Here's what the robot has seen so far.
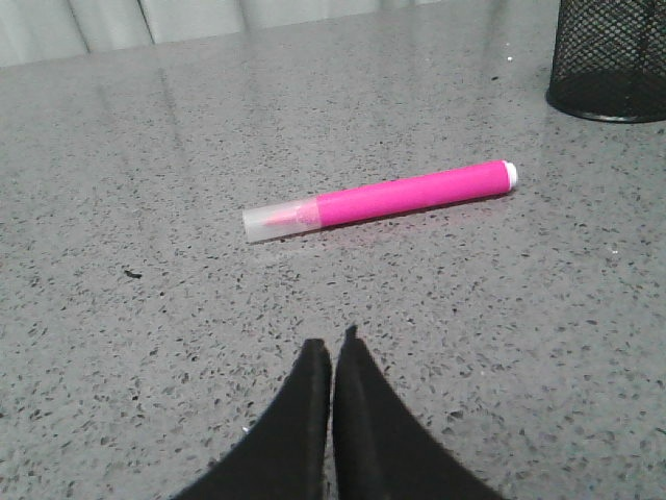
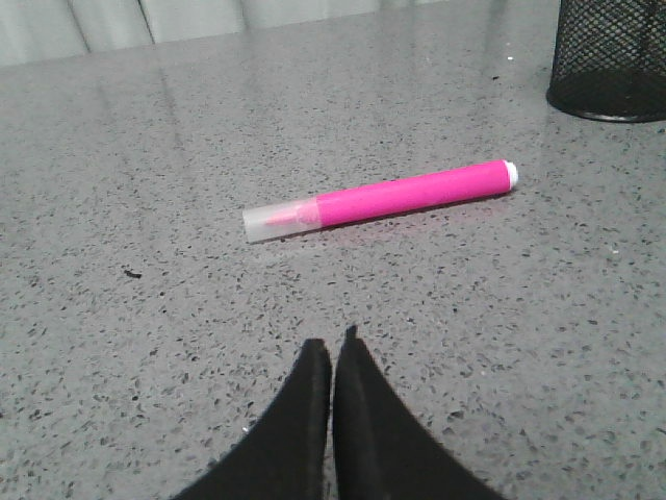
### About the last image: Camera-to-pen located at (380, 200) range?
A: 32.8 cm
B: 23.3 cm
B: 23.3 cm

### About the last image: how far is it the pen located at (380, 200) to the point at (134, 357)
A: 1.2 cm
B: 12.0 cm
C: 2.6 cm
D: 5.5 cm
B: 12.0 cm

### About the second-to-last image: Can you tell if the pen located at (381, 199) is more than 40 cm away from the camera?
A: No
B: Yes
A: No

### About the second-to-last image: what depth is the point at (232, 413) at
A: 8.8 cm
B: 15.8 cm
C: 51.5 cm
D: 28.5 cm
B: 15.8 cm

